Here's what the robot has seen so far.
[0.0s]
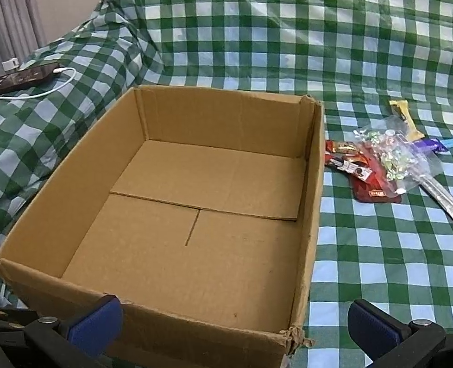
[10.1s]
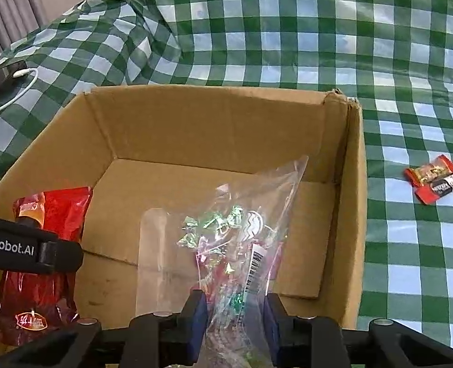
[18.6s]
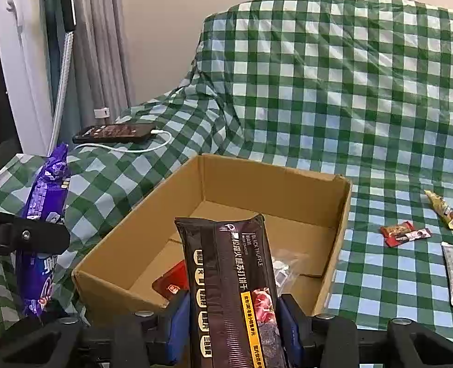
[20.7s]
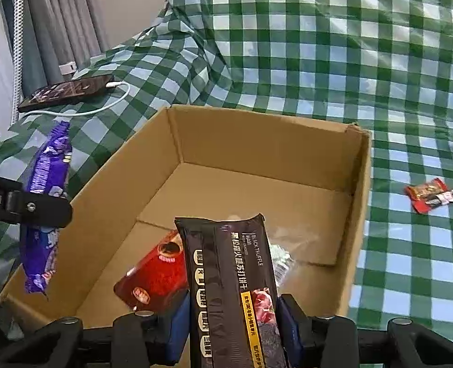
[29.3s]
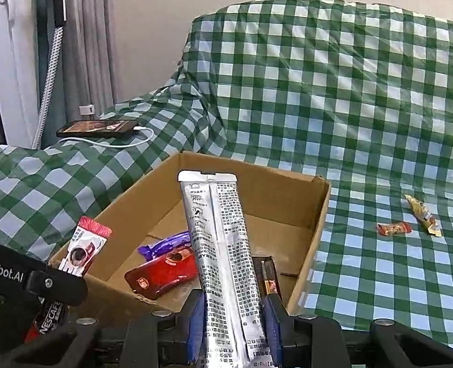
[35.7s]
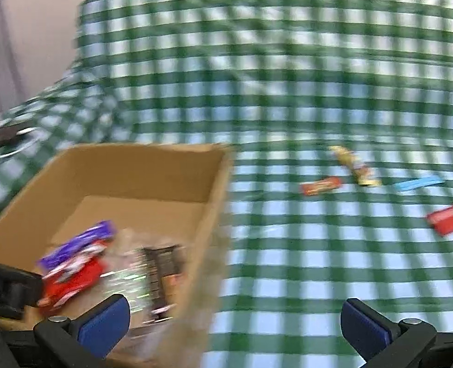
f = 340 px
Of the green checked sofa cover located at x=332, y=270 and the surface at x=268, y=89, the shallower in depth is the green checked sofa cover located at x=332, y=270.
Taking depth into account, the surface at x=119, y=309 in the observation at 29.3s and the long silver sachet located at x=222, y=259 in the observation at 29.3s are 24.1 centimetres apart.
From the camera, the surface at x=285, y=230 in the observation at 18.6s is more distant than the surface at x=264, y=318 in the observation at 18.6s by 45.5 centimetres.
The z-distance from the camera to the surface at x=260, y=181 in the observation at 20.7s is 47.7 centimetres.
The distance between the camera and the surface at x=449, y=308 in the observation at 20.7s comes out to 31.1 centimetres.
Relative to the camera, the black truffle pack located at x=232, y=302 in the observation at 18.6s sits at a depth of 13.0 centimetres.
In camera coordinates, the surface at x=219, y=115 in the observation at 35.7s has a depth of 75.5 centimetres.
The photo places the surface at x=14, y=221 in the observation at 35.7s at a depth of 40.4 centimetres.
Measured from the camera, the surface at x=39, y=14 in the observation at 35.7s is 90.0 centimetres away.
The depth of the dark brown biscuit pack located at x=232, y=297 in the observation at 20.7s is 13.1 centimetres.
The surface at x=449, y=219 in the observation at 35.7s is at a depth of 48.6 centimetres.
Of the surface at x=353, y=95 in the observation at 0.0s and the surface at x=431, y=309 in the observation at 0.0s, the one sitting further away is the surface at x=353, y=95 in the observation at 0.0s.
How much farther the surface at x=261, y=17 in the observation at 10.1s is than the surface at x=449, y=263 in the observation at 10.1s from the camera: 23.1 centimetres.
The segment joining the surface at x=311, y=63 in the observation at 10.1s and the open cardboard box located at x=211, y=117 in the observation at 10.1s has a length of 28.1 centimetres.
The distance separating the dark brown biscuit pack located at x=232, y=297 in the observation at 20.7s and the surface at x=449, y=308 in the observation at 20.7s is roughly 31.9 centimetres.
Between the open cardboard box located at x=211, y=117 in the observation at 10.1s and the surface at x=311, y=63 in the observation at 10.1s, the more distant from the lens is the surface at x=311, y=63 in the observation at 10.1s.
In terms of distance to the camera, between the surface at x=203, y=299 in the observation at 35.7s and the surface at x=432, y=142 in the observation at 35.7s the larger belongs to the surface at x=432, y=142 in the observation at 35.7s.
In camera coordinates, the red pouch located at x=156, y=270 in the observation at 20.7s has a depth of 36.4 centimetres.
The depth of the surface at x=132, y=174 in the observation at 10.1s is 37.9 centimetres.
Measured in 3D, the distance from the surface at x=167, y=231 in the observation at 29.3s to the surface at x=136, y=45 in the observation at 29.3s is 82.0 centimetres.
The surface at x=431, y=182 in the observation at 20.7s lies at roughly 46.1 centimetres from the camera.
